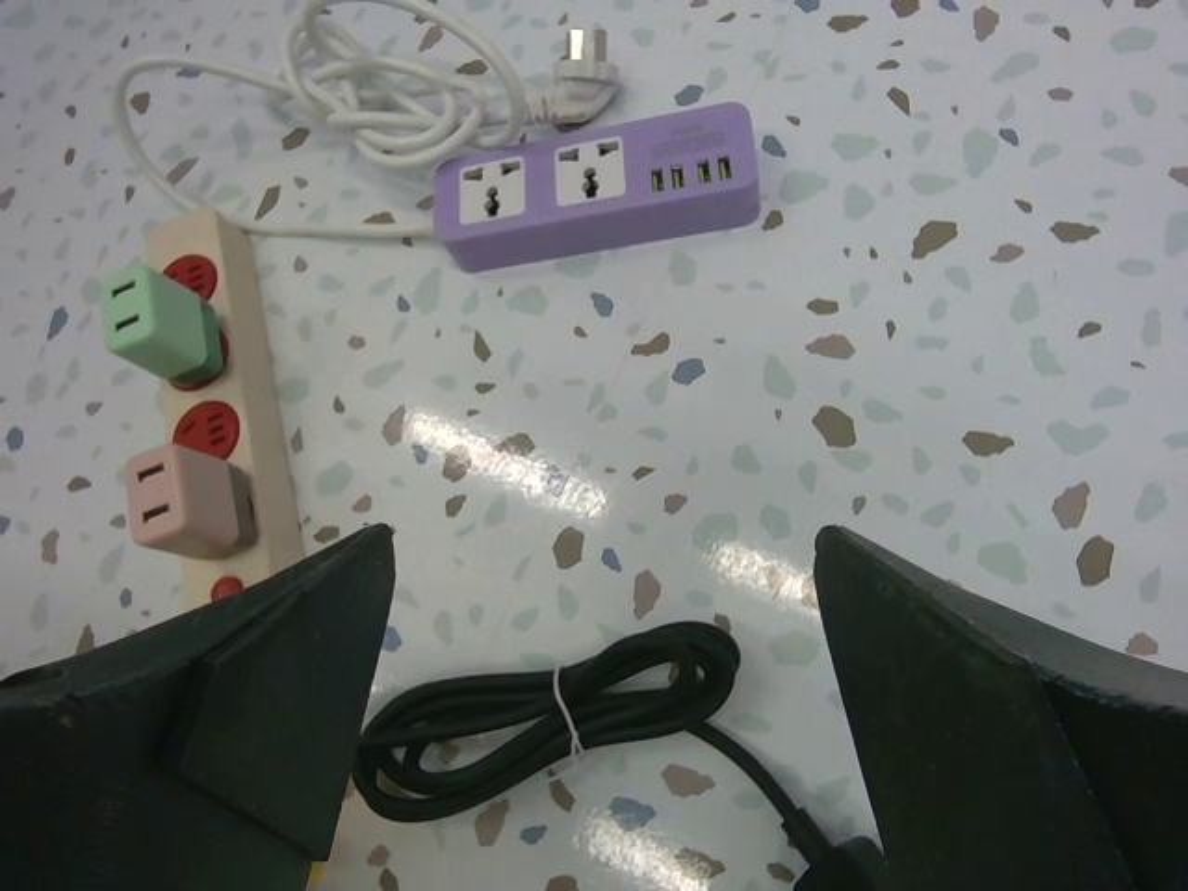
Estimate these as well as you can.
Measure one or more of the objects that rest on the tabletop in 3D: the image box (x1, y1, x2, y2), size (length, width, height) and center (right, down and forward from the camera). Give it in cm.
1. purple power strip: [434, 102, 761, 271]; [15.4, 5.2, 3.1]; [0.2, -12.3, 36.3] cm

